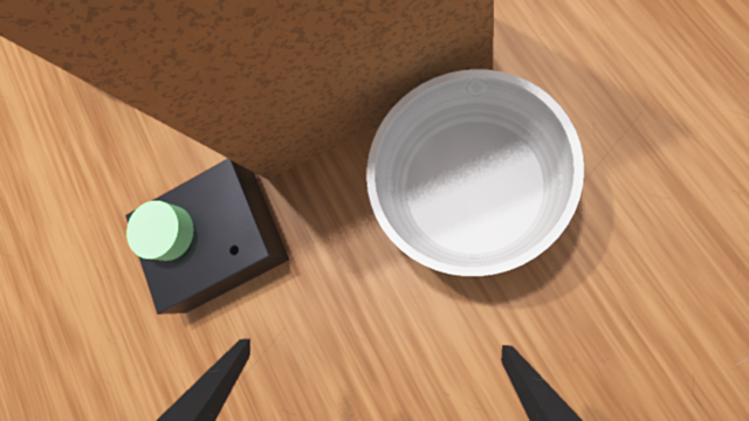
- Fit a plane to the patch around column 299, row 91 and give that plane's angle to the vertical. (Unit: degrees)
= 0
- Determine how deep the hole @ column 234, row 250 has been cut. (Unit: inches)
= 0.3
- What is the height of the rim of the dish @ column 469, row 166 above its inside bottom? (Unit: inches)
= 1.2
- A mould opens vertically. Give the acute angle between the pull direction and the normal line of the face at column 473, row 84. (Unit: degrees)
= 87
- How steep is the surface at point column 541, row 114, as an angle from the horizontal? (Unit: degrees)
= 84
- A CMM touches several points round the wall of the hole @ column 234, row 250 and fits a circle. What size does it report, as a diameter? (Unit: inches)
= 0.2
